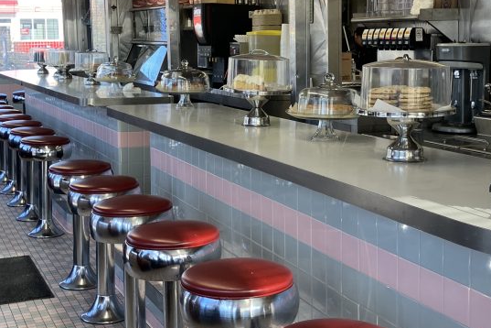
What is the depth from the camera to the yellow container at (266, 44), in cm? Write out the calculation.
Opposite edges: (247, 43), (280, 43)
Actual span parallel to the image plane ≈ 30.0 cm
Span in pixels = 280 - 247 = 33 px
Focal length ≈ 740 px
Distance = focal length * actual span / span in pixels = 740 * 30.0 / 33 = 672.7 cm
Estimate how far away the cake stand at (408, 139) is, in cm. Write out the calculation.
Opposite edges: (358, 110), (449, 113)
Actual span parallel to the image plane ≈ 34.7 cm
Span in pixels = sqrt((449 - 358)^2 + (113 - 110)^2) = 91 px
Distance = focal length * actual span / span in pixels = 740 * 34.7 / 91 = 282.2 cm
